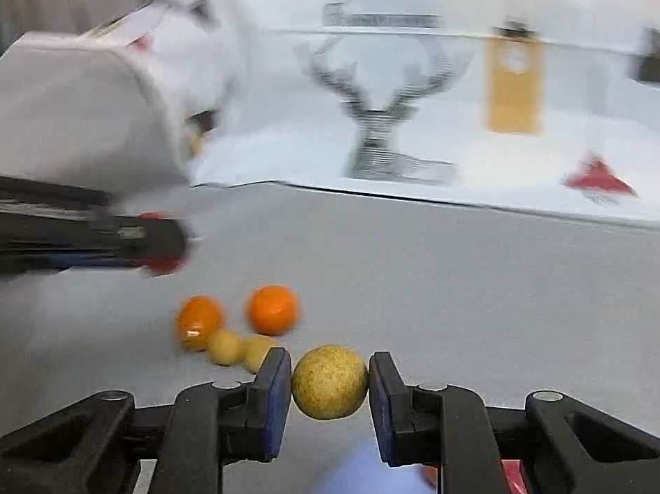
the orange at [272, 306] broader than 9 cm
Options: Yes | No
No
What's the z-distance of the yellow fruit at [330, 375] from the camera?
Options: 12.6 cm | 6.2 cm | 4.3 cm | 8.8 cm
12.6 cm
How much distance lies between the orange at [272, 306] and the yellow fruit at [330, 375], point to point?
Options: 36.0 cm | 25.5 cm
25.5 cm
